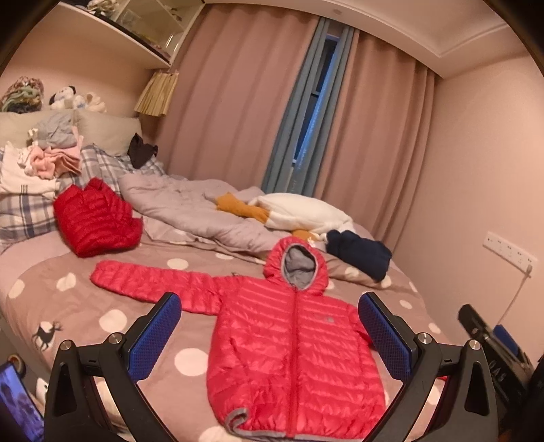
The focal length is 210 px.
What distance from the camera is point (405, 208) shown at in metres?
1.446

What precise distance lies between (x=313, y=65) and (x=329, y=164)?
2.643ft

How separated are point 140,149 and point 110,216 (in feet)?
2.599

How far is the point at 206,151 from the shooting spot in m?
1.459

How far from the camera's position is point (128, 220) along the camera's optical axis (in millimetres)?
594

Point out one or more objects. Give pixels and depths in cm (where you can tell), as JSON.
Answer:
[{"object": "red hooded puffer jacket", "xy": [292, 343], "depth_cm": 39.2}, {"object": "navy garment", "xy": [360, 252], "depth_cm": 80.7}, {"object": "crumpled grey quilt", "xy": [190, 207], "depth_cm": 92.4}, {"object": "folded red puffer jacket", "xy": [95, 218], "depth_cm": 47.9}, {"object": "polka-dot bedspread", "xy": [68, 306]}]

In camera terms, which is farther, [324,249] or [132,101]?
[132,101]

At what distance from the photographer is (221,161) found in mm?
1481

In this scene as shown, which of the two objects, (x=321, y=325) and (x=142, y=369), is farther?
(x=321, y=325)

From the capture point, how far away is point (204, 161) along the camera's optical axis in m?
1.482

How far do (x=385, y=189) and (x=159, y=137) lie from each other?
6.042 ft

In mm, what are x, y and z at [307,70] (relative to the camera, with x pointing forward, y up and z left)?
(1186, 1197, -261)

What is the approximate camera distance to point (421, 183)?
53.21 inches

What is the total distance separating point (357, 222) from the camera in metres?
1.532

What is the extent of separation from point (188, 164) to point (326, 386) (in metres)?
1.627

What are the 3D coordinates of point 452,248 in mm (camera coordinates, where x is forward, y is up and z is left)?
(936, -89, -1109)

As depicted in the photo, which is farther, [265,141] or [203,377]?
[265,141]

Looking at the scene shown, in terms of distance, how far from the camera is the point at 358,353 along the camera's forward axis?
1.297 feet
